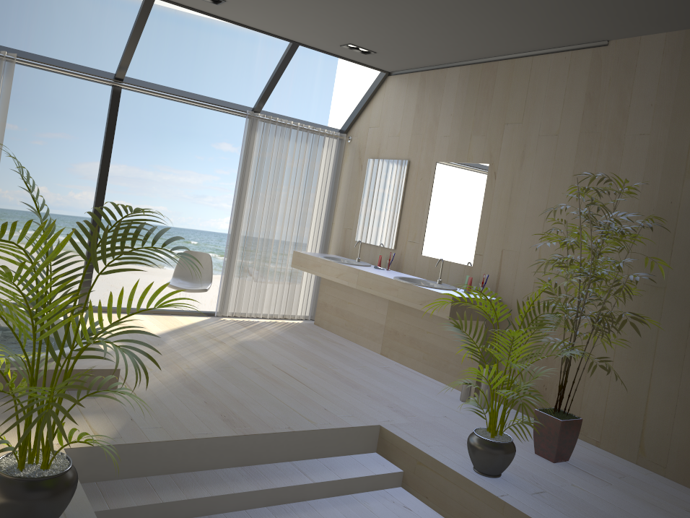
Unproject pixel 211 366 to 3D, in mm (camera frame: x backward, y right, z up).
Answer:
(-4710, -968, -779)

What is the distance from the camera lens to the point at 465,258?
5.41 m

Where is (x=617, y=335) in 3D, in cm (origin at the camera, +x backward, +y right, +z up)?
(-422, 179, -50)

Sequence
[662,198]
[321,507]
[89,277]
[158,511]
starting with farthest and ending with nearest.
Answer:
[89,277] > [662,198] > [321,507] > [158,511]

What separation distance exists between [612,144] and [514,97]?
3.36 ft

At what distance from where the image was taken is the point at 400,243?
613cm

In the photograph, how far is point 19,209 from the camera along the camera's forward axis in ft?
48.0

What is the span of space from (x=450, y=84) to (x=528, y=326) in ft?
9.68

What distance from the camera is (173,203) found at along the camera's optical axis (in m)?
16.1

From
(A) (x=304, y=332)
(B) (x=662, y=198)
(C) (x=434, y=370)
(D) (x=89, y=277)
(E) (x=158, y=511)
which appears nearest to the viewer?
(E) (x=158, y=511)

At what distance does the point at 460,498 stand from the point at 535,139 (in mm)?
2766

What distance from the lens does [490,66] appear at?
17.5ft

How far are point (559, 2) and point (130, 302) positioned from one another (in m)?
3.15

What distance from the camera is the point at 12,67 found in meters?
5.08

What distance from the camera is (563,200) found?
15.2 ft

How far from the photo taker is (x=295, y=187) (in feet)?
22.1

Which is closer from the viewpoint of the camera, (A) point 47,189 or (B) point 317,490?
(B) point 317,490

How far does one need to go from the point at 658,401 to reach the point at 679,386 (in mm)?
167

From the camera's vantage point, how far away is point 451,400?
4.84 meters

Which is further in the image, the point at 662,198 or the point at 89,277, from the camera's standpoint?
the point at 89,277

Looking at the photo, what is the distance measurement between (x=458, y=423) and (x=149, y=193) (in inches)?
518

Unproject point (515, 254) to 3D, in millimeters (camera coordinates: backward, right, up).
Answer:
(-4967, 1327, 35)

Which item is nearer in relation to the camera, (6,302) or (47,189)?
(6,302)
